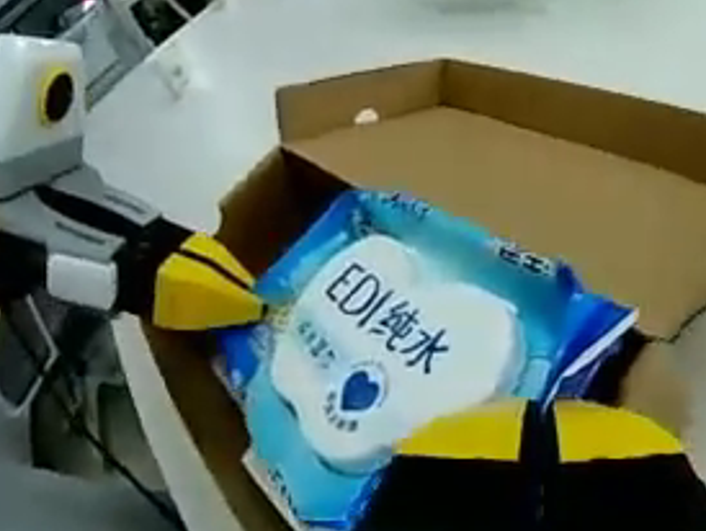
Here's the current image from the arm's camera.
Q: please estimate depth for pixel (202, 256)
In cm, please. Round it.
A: 24 cm
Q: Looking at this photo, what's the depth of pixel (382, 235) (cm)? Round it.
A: 21 cm
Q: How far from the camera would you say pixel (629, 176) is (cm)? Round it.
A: 28 cm
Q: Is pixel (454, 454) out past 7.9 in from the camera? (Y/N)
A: N
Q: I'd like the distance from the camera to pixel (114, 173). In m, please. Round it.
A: 0.88 m
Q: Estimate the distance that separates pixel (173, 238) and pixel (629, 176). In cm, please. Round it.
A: 25 cm
